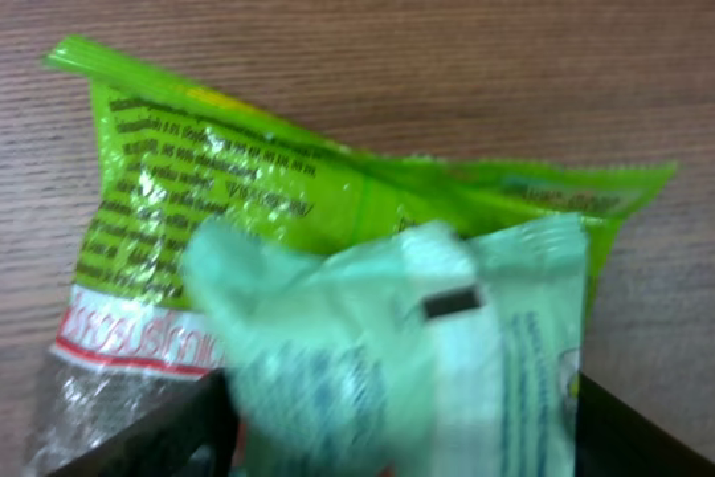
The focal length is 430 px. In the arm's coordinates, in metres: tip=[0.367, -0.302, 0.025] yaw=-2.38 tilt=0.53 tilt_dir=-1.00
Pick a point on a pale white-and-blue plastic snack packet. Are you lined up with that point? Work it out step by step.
Pale white-and-blue plastic snack packet: pixel (401, 339)
Where the gripper would land: (391, 392)
Offset right in the image ≈ -0.001 m
Offset up in the image ≈ 0.015 m
Image right, in the arm's axes = (cos(yaw), sin(yaw)) = (cos(-2.38), sin(-2.38)) = (-0.724, -0.690)
Image up, in the arm's axes = (-sin(yaw), cos(yaw)) = (0.690, -0.724)
Move = offset right × image right + offset up × image up = -0.001 × (-0.724, -0.690) + 0.015 × (0.690, -0.724) = (0.011, -0.010) m
New position = tip + move = (0.367, -0.302) + (0.011, -0.010) = (0.378, -0.312) m
Length of the move = √(0.011² + (-0.010)²) = 0.015 m
Lined up (within 0.02 m)? 0.015 < 0.02, so yes
